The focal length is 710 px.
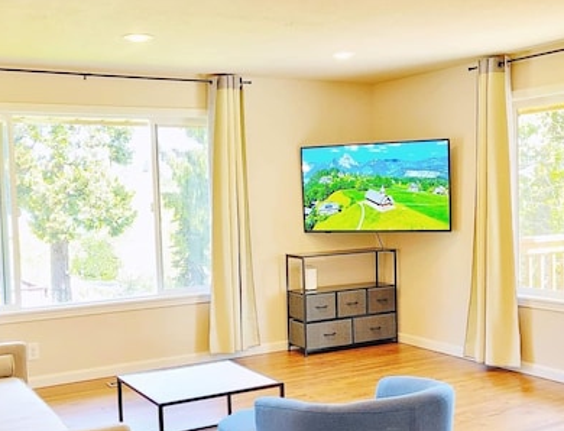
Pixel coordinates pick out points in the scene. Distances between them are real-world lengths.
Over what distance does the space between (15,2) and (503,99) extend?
3526 millimetres

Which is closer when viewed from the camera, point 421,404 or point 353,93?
point 421,404

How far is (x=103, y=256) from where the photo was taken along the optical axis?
5.66 metres

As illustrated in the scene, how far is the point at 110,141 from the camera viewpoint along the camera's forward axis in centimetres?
569

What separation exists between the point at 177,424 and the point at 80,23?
2.44 m

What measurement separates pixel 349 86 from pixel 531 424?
11.9 feet

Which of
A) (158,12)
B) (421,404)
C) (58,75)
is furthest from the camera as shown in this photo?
(58,75)

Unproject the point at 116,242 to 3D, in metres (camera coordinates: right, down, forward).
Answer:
(-1.35, 0.22, 5.72)

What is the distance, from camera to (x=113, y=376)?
5.50 m

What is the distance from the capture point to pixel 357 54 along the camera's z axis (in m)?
5.24

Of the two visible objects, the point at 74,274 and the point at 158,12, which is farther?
the point at 74,274

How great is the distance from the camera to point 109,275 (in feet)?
18.7

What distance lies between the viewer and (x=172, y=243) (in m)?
5.96

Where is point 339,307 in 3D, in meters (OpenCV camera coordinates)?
(0.51, 0.82, 6.27)

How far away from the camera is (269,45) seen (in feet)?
15.8

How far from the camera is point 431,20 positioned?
167 inches

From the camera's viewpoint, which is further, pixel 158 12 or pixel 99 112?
pixel 99 112

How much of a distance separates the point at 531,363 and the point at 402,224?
1513 millimetres

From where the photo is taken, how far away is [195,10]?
3800 mm

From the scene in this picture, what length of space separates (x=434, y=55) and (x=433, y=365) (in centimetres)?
243

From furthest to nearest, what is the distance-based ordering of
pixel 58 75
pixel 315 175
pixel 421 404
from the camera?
pixel 315 175 > pixel 58 75 > pixel 421 404

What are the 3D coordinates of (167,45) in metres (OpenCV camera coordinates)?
(-0.76, -1.12, 4.67)

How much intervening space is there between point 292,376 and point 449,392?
3.03 m
